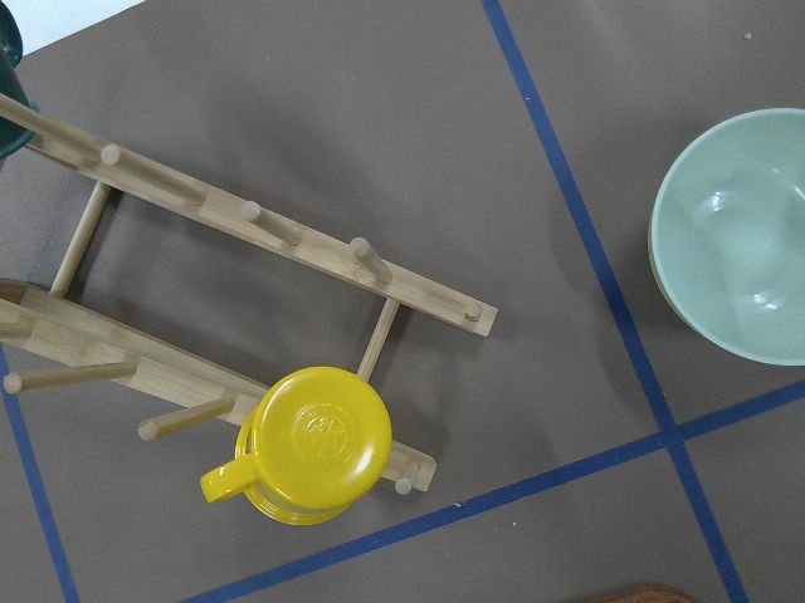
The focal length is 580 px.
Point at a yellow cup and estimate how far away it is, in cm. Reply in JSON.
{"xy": [315, 442], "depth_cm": 27.0}
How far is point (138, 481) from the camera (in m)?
0.388
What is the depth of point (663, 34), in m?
0.369
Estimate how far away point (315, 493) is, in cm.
26.3
